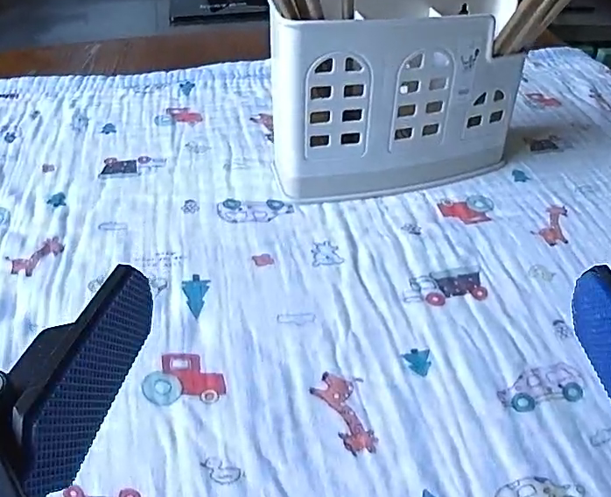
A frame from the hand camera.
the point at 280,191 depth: 41 centimetres.
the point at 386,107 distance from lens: 36 centimetres.
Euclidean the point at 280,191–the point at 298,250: 7 centimetres.
